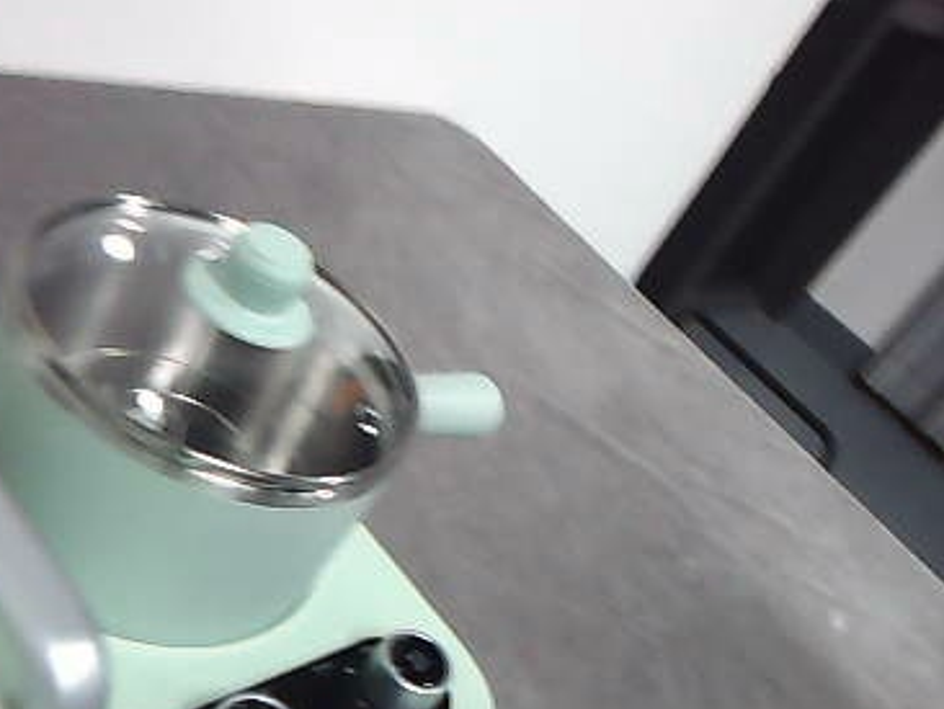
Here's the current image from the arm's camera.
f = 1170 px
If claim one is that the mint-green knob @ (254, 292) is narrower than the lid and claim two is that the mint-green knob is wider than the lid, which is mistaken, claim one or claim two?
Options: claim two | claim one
claim two
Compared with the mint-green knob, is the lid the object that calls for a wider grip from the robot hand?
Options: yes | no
yes
